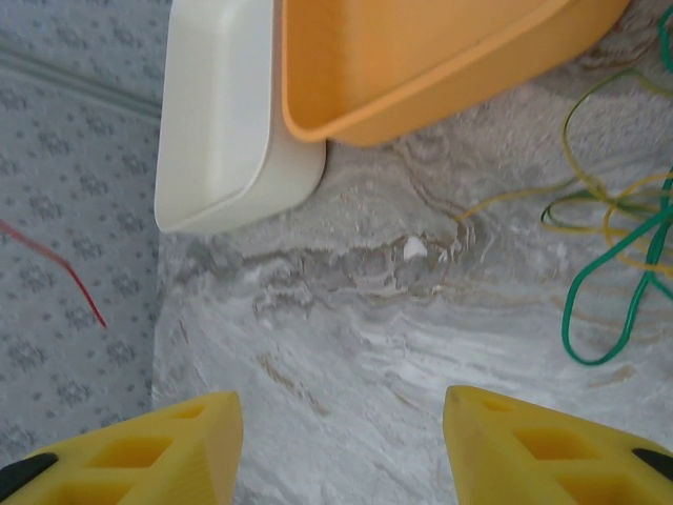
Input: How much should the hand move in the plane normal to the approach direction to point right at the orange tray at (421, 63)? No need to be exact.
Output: right by 0.07m, up by 0.07m
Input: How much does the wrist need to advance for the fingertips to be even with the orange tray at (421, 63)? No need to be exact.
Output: 0.29m
